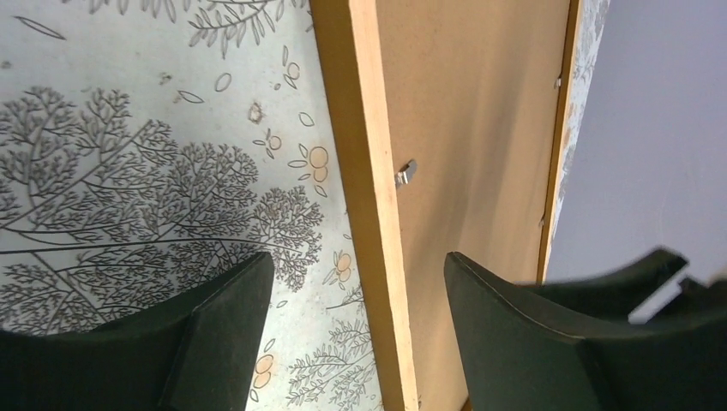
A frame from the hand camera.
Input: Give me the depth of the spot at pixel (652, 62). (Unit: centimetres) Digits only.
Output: 54.8
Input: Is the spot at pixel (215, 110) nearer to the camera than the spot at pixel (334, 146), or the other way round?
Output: spot at pixel (215, 110)
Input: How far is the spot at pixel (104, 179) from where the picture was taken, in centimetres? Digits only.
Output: 10.2
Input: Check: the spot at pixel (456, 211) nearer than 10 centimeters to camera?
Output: No
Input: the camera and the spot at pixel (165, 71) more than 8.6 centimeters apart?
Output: Yes
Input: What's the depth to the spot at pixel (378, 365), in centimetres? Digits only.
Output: 24.3
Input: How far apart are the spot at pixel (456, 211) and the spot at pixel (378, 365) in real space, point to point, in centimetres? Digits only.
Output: 11.8
